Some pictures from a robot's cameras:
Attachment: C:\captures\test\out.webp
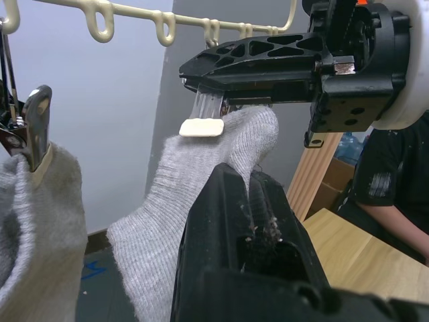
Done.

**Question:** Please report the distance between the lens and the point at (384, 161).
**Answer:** around 33.4 inches

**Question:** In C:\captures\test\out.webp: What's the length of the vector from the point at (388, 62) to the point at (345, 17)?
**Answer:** around 1.1 inches

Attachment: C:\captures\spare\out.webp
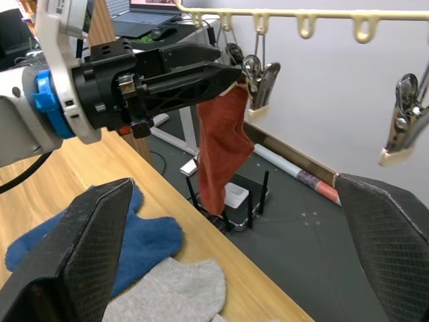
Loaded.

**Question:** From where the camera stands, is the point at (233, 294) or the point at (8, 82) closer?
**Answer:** the point at (8, 82)

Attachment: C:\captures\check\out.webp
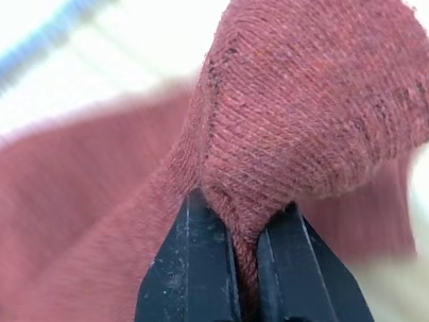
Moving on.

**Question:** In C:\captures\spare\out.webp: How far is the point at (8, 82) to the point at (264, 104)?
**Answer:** around 6.9 inches

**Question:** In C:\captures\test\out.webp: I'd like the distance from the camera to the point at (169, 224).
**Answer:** around 4.0 inches

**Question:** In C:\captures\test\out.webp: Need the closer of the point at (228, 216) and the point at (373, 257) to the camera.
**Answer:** the point at (228, 216)

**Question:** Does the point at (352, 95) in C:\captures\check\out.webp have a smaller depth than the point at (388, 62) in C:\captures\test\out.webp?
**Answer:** yes

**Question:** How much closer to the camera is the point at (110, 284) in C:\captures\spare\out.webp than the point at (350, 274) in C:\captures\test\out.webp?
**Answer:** 14.0 inches

